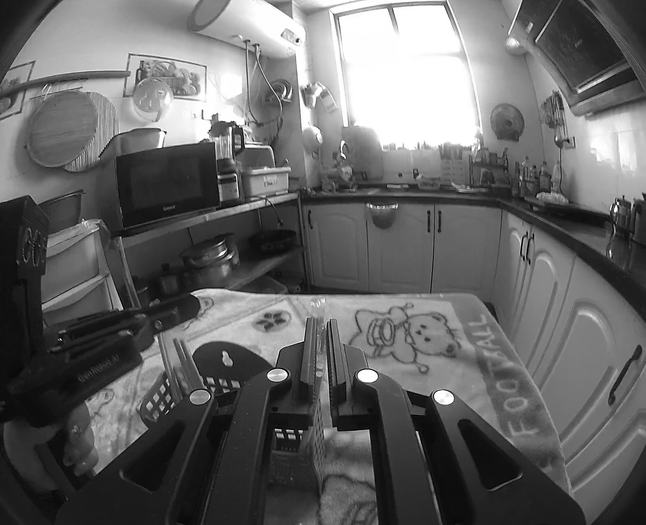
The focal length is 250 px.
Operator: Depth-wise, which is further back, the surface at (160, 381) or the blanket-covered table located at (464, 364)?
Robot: The blanket-covered table located at (464, 364).
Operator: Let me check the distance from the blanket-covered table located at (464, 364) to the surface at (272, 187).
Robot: About 1349 millimeters.
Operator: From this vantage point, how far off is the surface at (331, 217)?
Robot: About 1552 millimeters.
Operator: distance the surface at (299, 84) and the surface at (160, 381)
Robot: About 2056 millimeters.
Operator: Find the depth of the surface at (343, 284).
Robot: About 1701 millimeters.
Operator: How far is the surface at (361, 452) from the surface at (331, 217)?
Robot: About 1427 millimeters.
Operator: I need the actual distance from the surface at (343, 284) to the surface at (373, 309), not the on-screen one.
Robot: About 1161 millimeters.
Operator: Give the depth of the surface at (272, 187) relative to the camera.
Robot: About 1408 millimeters.
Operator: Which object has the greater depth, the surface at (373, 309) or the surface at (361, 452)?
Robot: The surface at (373, 309).
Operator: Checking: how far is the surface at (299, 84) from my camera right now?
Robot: About 1558 millimeters.
